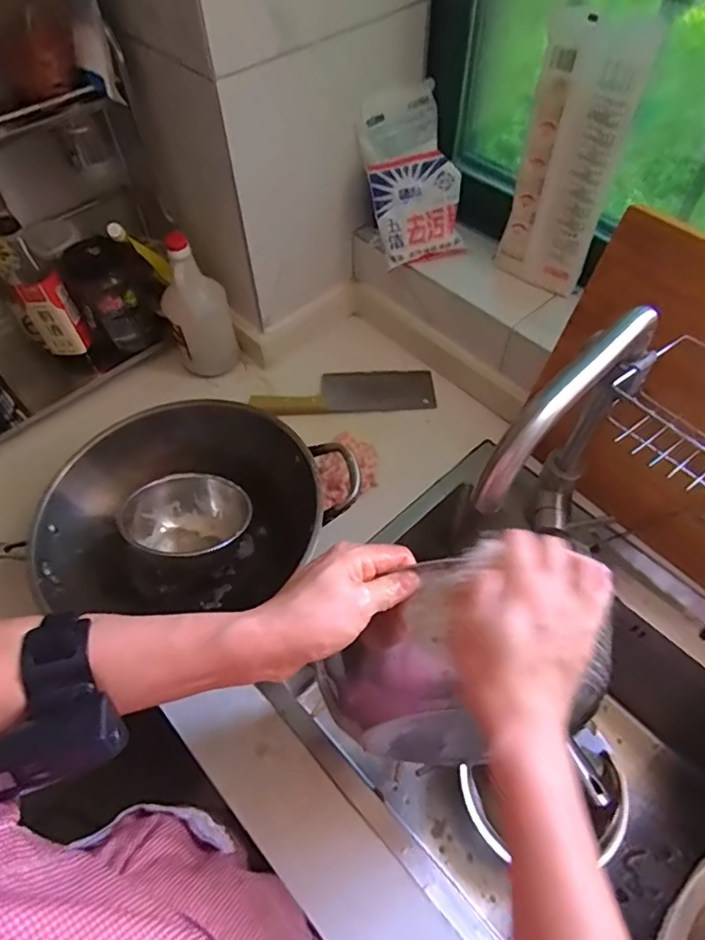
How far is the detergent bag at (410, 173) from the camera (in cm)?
79.3
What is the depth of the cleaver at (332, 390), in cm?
84.6
